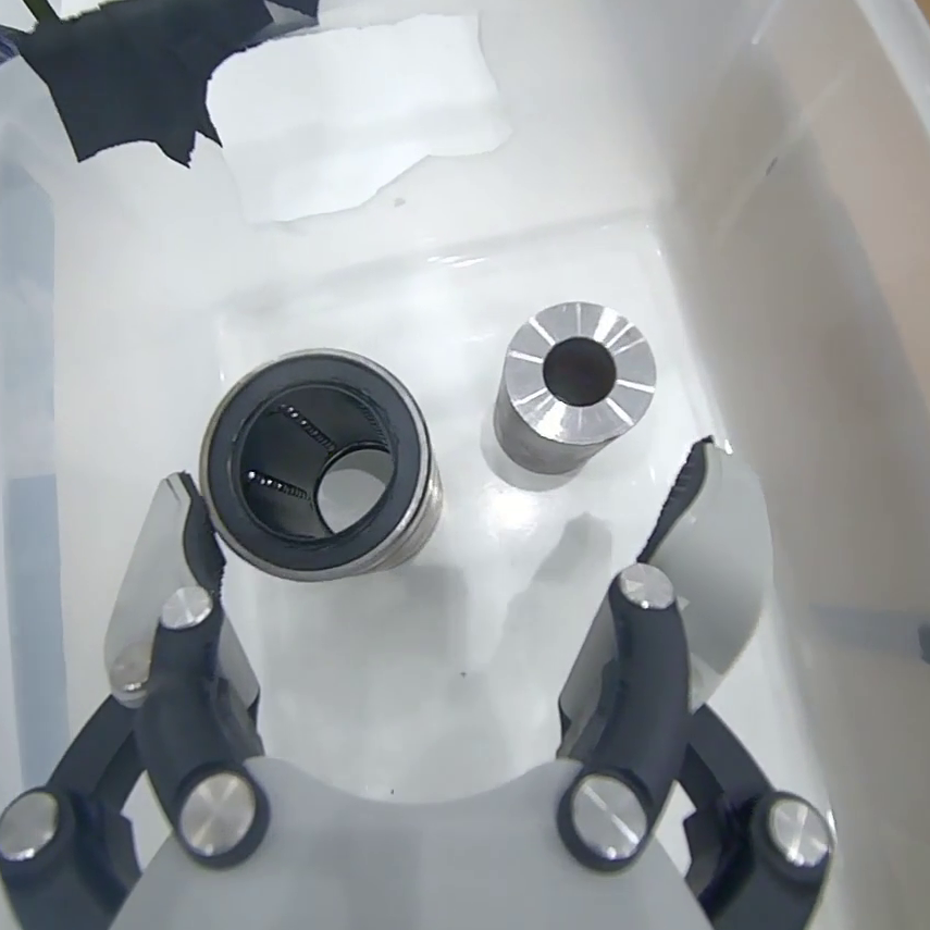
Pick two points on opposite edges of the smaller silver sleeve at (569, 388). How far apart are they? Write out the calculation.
Actual span ≈ 3.8 cm
Edges: (522, 324), (610, 443)
Span in pixels = √((610 − 522)² + (443 − 324)²) = 148 px
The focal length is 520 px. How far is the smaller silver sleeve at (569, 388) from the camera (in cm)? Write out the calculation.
Depth = focal length × actual span ÷ span in pixels = 520 × 3.8 ÷ 148 = 13.4 cm
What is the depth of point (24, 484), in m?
0.102
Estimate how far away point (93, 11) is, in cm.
10.0
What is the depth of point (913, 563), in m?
0.108
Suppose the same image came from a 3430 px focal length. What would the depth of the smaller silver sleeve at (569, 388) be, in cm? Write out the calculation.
Depth = focal length × actual span ÷ span in pixels = 3430 × 3.8 ÷ 148 = 88.1 cm
